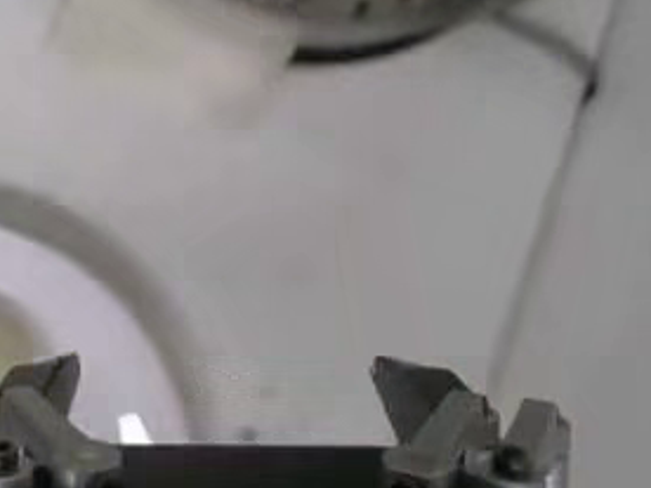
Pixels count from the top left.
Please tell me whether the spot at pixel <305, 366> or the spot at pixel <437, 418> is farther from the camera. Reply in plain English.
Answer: Looks like the spot at pixel <305, 366>.
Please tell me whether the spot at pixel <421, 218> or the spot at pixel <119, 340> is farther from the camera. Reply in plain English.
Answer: Looks like the spot at pixel <421, 218>.
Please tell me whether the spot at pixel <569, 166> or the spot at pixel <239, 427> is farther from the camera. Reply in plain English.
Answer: Looks like the spot at pixel <569, 166>.
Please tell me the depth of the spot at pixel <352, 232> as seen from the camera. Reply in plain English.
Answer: 18.9 inches from the camera.
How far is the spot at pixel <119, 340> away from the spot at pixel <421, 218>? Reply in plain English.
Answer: Around 7.9 inches, point to point.
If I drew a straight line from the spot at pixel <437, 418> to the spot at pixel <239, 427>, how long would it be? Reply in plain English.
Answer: It comes to 11.4 inches.
